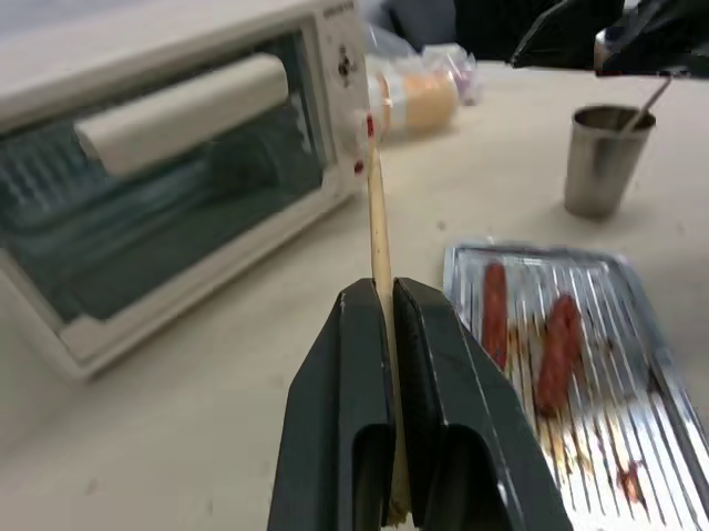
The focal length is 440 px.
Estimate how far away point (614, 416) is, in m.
0.234
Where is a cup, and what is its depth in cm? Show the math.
Location: (597, 160)
Edge pixels: (602, 217), (615, 105)
Apparent span = sqrt((615 - 602)^2 + (217 - 105)^2) = 113 px
Real span: about 9.7 cm
Depth = focal length * real span / apparent span = 440 * 9.7 / 113 = 37.8 cm
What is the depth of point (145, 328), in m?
0.292
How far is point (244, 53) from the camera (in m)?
0.270
